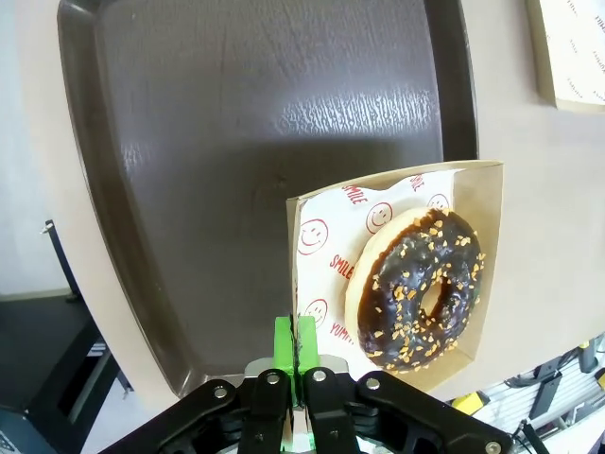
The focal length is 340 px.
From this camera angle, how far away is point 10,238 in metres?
1.059

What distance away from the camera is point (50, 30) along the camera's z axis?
0.190m

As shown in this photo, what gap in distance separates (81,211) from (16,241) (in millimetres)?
1292

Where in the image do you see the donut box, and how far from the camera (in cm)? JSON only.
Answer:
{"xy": [327, 223], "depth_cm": 15.3}

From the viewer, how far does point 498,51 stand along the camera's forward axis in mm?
222

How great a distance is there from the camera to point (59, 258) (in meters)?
1.095

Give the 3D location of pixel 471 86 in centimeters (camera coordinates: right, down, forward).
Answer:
(11.9, -10.2, 20.6)

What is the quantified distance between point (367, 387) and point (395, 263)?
6.9cm

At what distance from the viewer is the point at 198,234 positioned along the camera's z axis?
259mm

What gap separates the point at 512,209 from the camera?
27.3 cm

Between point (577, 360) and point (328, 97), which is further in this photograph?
point (577, 360)

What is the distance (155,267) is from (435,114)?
25.5 centimetres

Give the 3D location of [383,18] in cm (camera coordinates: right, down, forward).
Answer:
(5.9, -15.4, 20.9)

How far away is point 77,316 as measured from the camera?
3.287 feet

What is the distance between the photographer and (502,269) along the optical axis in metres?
0.295

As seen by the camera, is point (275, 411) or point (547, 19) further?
point (547, 19)

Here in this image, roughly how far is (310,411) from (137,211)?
0.220 m

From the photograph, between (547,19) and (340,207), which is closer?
(340,207)

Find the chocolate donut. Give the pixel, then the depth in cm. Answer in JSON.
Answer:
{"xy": [416, 288], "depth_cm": 15.7}
